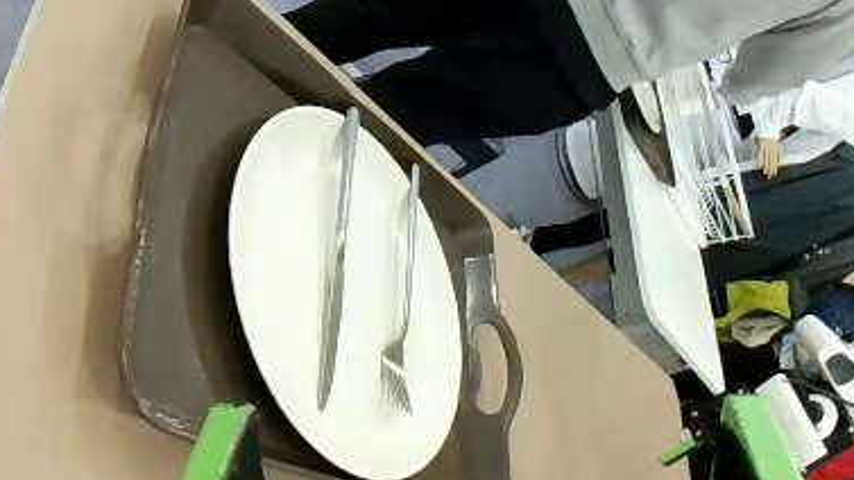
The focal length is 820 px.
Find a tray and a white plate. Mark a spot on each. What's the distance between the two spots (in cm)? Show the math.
Tray: pixel (236, 66), depth ~ 52.4 cm
White plate: pixel (282, 204), depth ~ 50.1 cm
Gap across the image ~ 9.8 cm
Depth gap = 52.4 - 50.1 = 2.3 cm
Distance = sqrt(gap across the image**2 + depth gap**2) = sqrt(9.8**2 + 2.3**2) = 10.1 cm
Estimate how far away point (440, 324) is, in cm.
63.1
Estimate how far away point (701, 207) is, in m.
2.048
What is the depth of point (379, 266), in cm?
58.3
